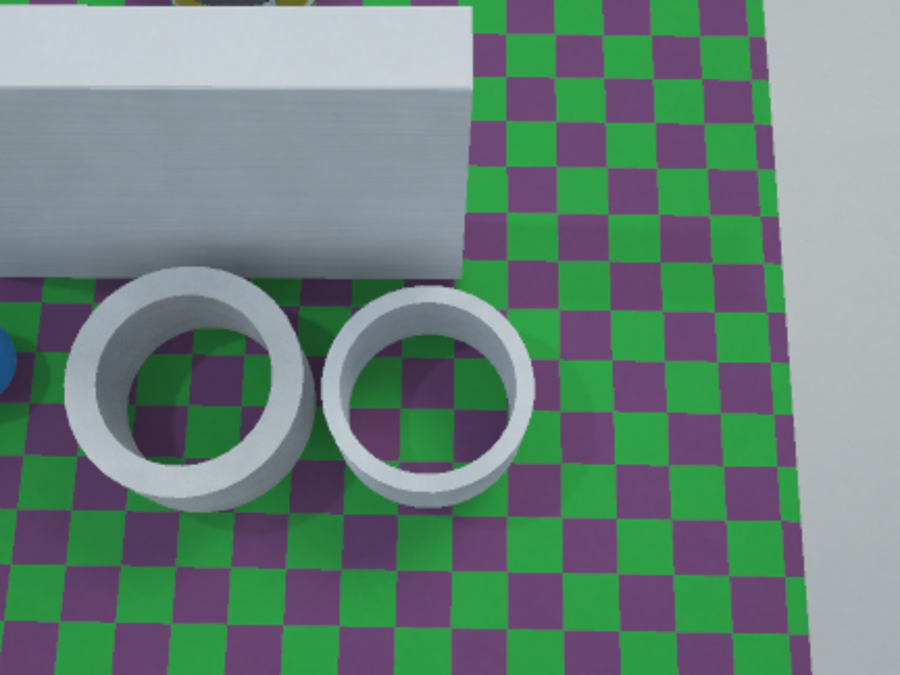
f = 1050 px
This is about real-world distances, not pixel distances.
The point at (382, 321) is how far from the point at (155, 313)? about 10.2 centimeters
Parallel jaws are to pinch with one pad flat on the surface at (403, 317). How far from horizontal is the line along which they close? about 0°
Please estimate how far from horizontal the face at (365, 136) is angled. about 90°
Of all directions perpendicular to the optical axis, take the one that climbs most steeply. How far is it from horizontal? about 17°
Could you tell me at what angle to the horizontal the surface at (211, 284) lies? about 1°
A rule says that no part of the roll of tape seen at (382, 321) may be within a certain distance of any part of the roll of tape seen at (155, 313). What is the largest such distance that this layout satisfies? about 0.8 centimeters
